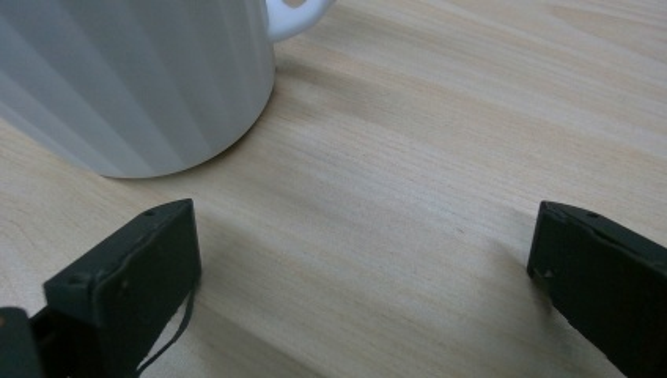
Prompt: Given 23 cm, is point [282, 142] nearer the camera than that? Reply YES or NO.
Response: YES.

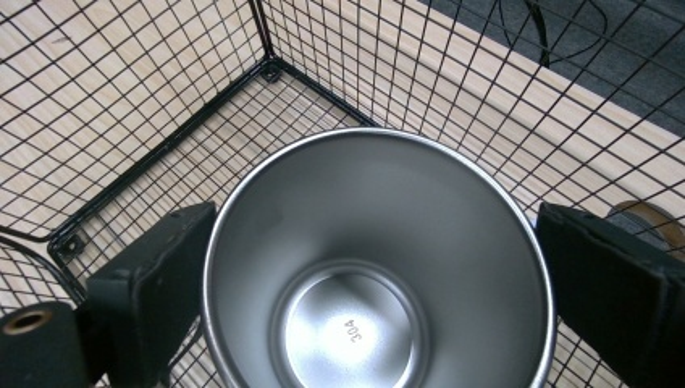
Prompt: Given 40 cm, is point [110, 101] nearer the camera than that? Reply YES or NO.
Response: YES.

